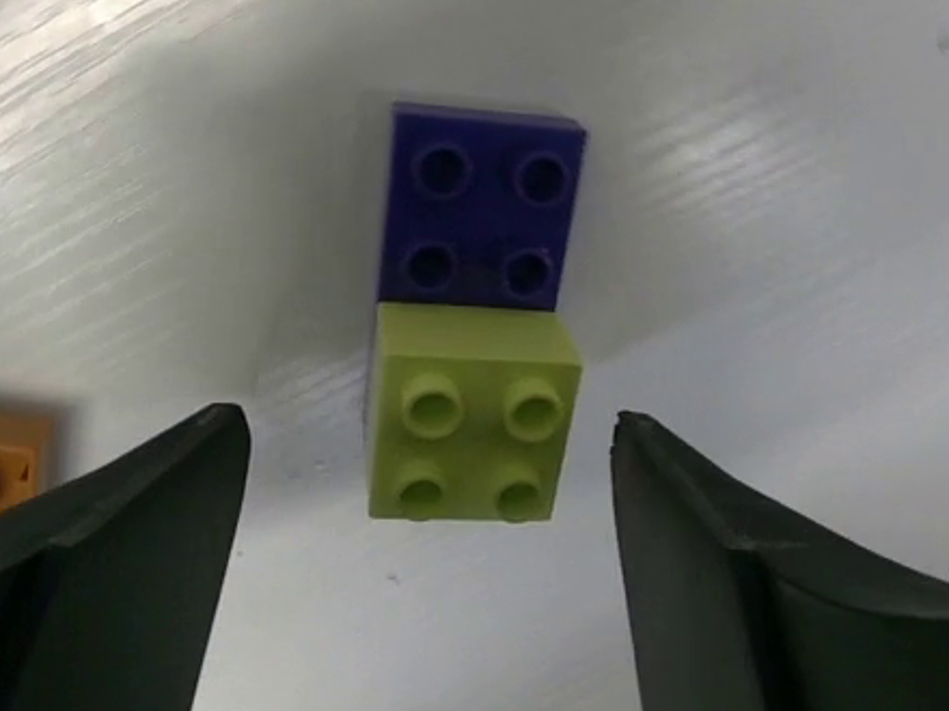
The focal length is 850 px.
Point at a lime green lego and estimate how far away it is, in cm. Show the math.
Pixel: (475, 384)
Endpoints: (468, 517), (479, 309)
Apparent size = √((479 - 468)² + (517 - 309)²) = 208 px
Real size ≈ 3.4 cm
Depth = focal length × real size / apparent size = 850 × 3.4 / 208 = 13.9 cm
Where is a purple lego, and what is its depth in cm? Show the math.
Pixel: (484, 184)
Endpoints: (475, 303), (490, 112)
Apparent size = √((490 - 475)² + (303 - 112)²) = 192 px
Real size ≈ 3.2 cm
Depth = focal length × real size / apparent size = 850 × 3.2 / 192 = 14.2 cm
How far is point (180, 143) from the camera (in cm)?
13.6
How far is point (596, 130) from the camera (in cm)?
14.5
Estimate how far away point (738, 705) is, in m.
0.078
